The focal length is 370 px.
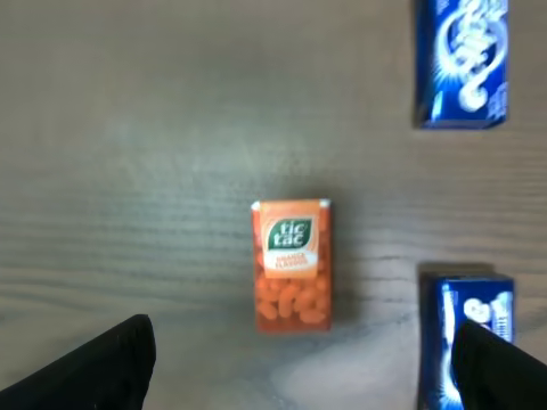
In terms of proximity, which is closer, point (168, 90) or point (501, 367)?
point (501, 367)

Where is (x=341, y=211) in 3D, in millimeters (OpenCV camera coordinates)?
(35, 3, 191)

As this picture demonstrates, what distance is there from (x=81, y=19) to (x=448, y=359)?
0.806 ft

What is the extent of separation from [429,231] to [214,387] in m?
0.138

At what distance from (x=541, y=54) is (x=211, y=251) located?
204 mm

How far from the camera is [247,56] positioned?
0.193 meters

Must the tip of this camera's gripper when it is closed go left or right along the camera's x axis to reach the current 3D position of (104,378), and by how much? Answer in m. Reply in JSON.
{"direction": "left", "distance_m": 0.042}

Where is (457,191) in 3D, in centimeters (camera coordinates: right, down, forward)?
(9.7, -0.7, 18.9)

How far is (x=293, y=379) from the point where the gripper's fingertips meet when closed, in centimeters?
10.9

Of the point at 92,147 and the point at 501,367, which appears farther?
the point at 92,147

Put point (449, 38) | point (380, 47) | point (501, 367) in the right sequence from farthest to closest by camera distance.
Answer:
1. point (380, 47)
2. point (449, 38)
3. point (501, 367)

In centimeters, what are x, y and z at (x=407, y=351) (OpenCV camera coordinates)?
(7.0, 7.7, 18.9)

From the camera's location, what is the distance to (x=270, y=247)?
17.3 cm

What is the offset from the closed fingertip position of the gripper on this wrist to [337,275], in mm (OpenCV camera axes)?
(28, 0, 94)

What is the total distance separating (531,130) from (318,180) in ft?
0.385

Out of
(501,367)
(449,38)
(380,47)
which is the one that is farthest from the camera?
(380,47)

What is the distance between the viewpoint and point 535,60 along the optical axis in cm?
18.8

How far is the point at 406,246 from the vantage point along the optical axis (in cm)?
19.0

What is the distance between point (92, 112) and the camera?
195 millimetres

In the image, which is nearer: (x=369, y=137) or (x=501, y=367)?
(x=501, y=367)

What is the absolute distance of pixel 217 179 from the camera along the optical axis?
0.632 feet

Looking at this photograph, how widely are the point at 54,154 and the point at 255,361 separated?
0.488 feet

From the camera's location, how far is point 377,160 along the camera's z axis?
0.624ft

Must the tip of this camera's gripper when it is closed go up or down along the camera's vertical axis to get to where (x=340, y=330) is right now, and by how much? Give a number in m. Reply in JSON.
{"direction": "down", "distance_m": 0.030}

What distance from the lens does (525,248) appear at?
7.37 inches

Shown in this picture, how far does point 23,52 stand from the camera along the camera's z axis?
196 millimetres

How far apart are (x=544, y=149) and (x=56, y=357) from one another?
27.7 centimetres
